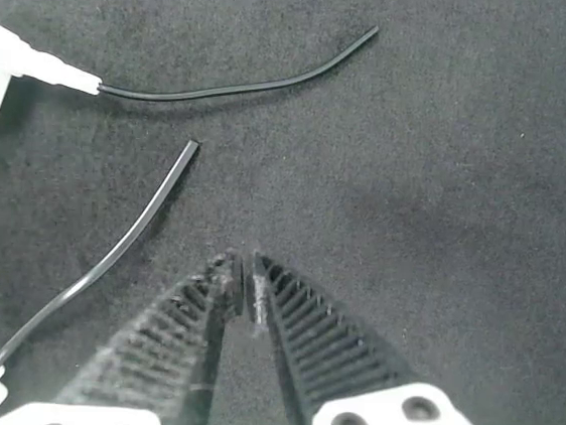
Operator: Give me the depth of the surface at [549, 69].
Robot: 8.3 in.
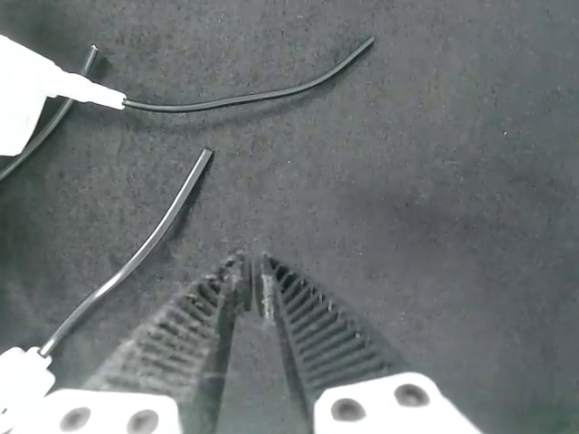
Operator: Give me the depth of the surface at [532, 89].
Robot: 8.2 in.
